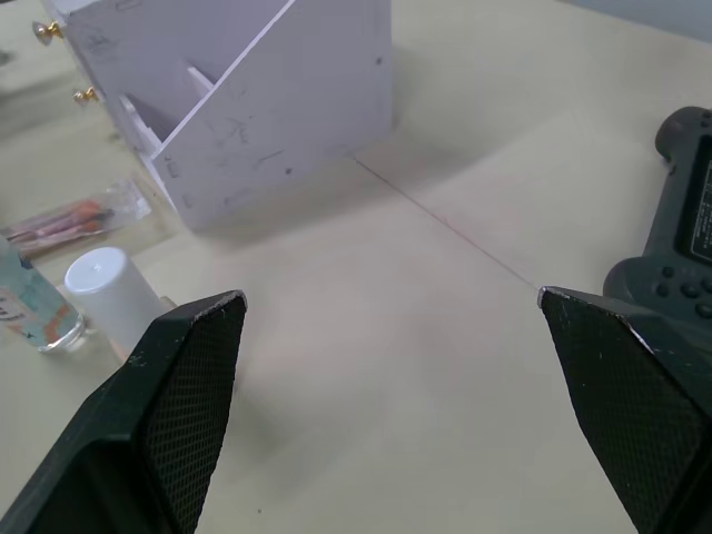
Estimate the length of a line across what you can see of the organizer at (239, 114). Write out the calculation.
True size: about 22.6 cm
Edges: (110, 114), (391, 114)
Apparent size = 391 - 110 = 281 px
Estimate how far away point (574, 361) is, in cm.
8.7
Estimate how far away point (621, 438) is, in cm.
7.2
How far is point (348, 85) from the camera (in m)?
0.33
